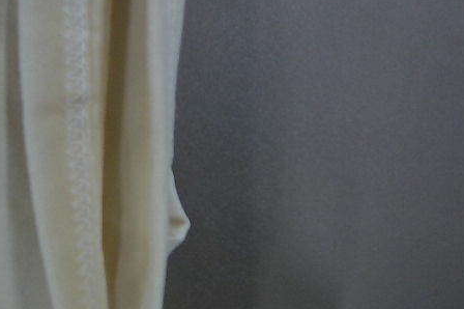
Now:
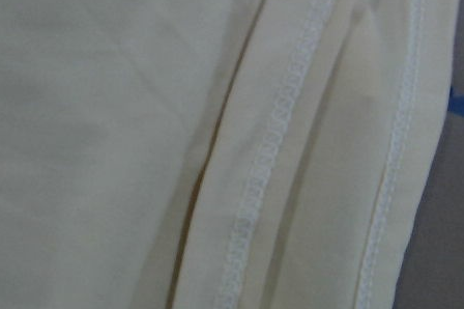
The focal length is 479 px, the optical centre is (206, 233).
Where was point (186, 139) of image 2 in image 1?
out of view
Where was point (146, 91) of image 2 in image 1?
out of view
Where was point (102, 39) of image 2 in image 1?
out of view
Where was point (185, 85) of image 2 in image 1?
out of view
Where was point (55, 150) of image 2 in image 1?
out of view
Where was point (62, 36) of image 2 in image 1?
out of view
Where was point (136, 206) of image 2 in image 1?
out of view
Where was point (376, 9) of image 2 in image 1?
out of view
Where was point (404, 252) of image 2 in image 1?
out of view
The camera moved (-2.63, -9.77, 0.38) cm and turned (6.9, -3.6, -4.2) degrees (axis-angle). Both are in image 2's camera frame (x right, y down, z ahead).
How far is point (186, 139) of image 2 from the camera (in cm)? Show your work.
In image 1: out of view, so can't triangulate
Estimated depth: about 14.2 cm
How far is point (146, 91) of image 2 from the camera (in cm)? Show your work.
In image 1: out of view, so can't triangulate
Estimated depth: about 14.0 cm
